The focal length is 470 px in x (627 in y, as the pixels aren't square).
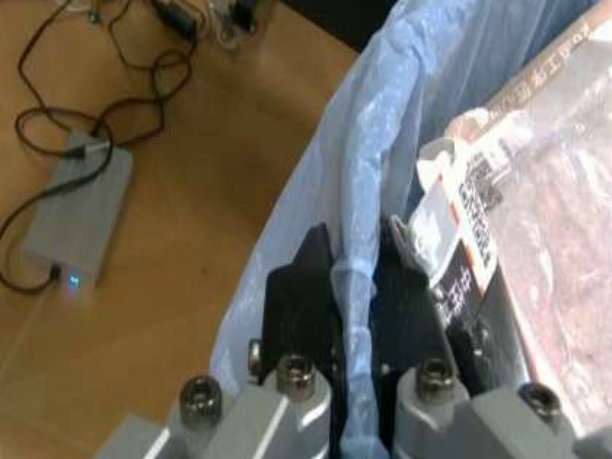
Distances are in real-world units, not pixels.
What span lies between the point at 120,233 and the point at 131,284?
3.76 inches

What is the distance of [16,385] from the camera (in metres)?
0.795

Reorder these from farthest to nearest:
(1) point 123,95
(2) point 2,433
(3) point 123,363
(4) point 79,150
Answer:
(1) point 123,95 > (4) point 79,150 > (3) point 123,363 > (2) point 2,433

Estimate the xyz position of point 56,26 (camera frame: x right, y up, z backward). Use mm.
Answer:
(-626, 379, -1185)

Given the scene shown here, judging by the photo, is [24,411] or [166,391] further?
[166,391]

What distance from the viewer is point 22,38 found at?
112.9cm

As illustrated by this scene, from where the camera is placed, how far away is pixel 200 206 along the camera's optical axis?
1116 millimetres

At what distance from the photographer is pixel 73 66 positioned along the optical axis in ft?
3.779

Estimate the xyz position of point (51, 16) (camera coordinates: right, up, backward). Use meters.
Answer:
(-0.641, 0.401, -1.194)

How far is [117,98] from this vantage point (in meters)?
1.162

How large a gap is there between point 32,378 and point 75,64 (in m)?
0.612

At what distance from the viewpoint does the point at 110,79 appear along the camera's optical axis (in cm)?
117.9

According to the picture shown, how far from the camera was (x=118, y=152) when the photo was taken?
1.043 metres

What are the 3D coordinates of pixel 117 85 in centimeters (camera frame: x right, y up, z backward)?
(-46.9, 26.8, -117.8)

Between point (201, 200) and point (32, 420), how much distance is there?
1.643ft

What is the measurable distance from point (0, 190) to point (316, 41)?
1014mm

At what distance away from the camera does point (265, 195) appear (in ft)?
3.952

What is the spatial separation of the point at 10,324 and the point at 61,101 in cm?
43.6

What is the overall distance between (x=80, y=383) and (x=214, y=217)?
0.408 meters

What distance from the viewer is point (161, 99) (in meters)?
1.215

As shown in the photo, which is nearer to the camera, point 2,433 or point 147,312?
point 2,433

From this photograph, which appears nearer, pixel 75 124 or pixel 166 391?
pixel 166 391

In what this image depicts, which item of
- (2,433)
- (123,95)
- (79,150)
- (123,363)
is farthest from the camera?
(123,95)
